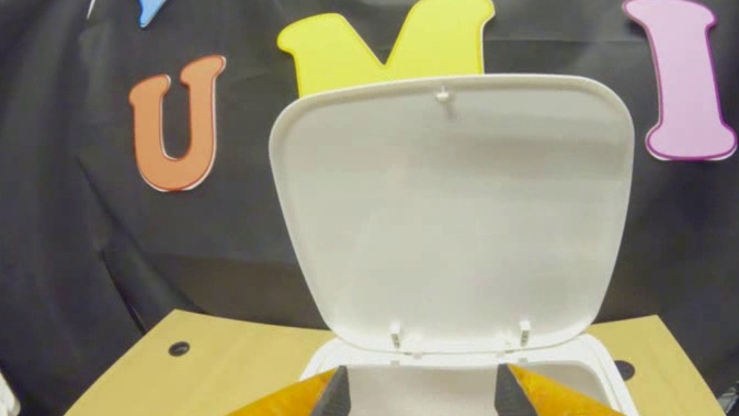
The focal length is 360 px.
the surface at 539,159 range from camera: 15.7 centimeters
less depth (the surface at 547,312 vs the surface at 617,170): the surface at 617,170
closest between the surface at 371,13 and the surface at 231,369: the surface at 371,13
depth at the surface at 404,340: 22.7 centimeters
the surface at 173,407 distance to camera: 46.8 centimeters
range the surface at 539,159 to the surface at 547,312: 11.6 centimeters
